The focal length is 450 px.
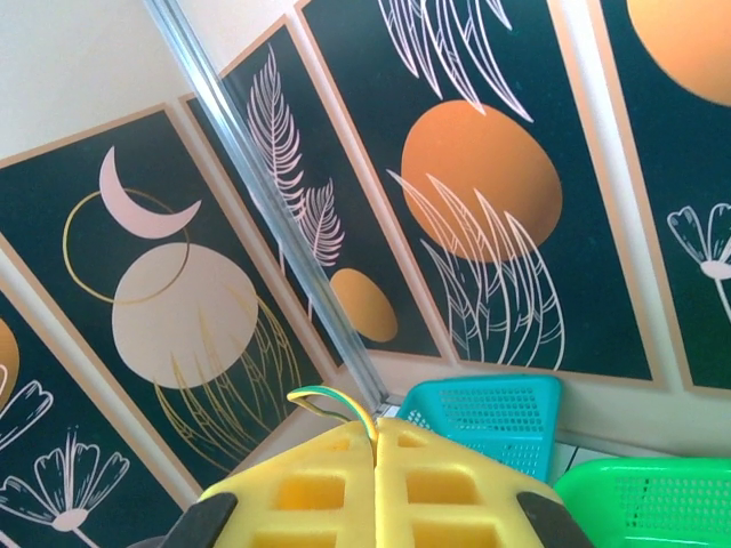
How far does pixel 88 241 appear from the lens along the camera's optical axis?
27.18 inches

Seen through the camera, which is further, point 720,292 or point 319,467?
point 720,292

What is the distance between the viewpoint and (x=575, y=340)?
2.055 feet

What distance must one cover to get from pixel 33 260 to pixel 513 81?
2.241 ft

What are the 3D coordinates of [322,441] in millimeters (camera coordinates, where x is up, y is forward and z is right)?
(-29, 80, -8)

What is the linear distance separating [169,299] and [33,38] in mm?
430

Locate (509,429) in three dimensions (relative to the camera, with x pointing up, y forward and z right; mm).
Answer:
(-251, 747, 241)

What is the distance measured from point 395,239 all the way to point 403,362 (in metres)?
0.305

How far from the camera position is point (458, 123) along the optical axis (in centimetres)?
55.6

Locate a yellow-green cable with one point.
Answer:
(351, 402)

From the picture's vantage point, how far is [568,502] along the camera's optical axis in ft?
1.709

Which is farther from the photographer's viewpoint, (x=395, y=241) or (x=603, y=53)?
(x=395, y=241)

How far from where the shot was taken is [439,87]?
21.50 inches

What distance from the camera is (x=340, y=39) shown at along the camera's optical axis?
23.50 inches

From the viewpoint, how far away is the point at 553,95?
1.538ft

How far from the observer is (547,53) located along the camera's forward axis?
1.478ft

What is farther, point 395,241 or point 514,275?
point 395,241

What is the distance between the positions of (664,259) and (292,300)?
65.1cm
